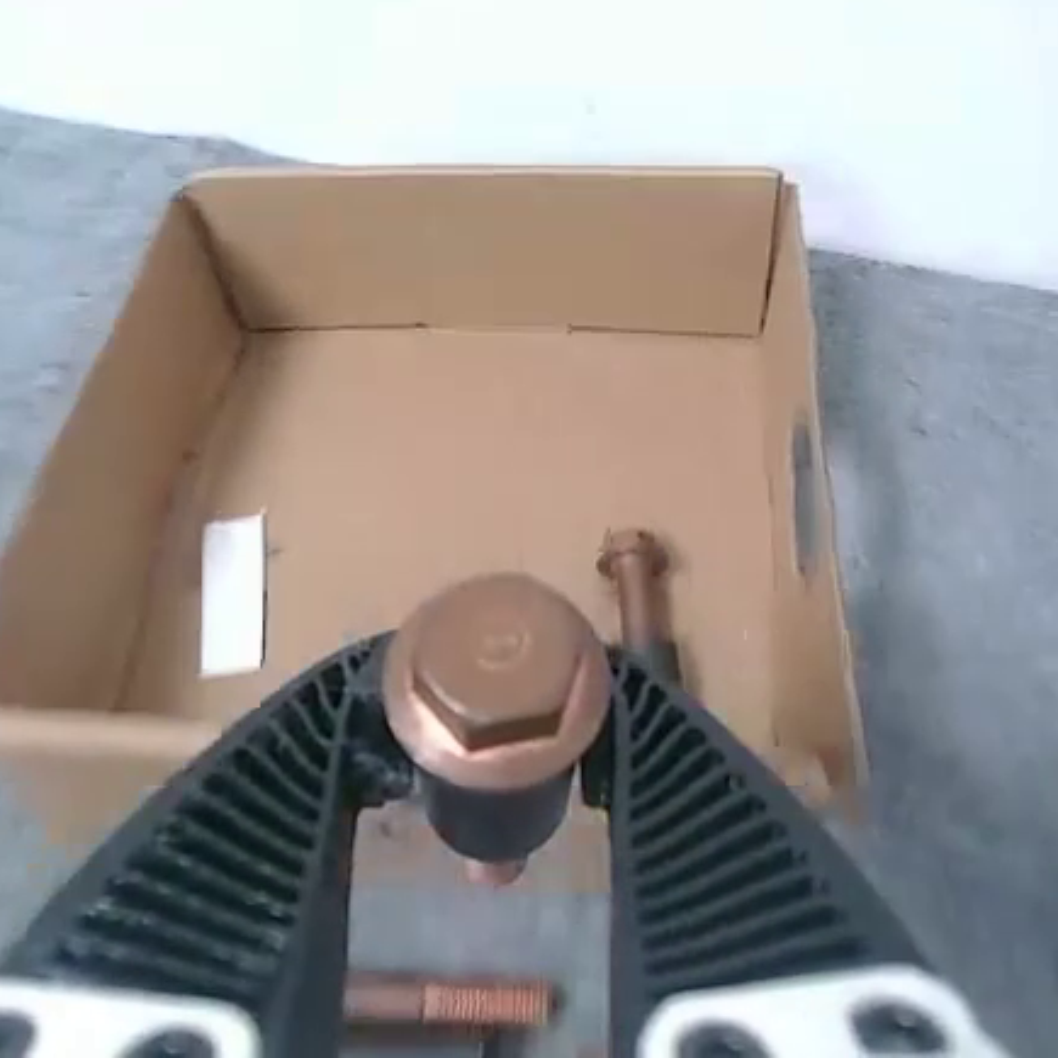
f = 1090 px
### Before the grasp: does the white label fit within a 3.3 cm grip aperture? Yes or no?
yes

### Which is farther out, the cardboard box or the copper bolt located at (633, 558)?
the cardboard box

